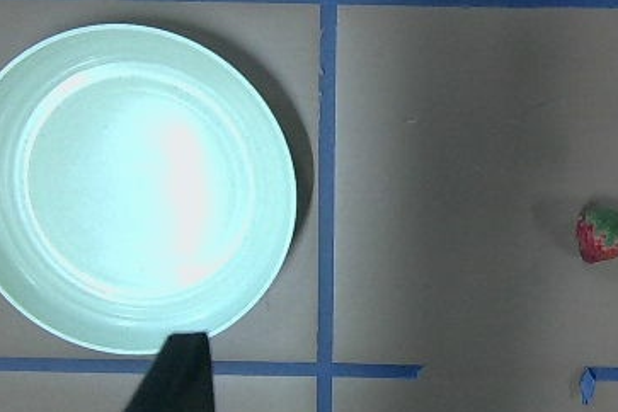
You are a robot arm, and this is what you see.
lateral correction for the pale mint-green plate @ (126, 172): Left.
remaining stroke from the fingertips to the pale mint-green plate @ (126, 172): 32.0 centimetres.
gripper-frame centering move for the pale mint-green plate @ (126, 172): Left by 18.0 centimetres / down by 3.6 centimetres.
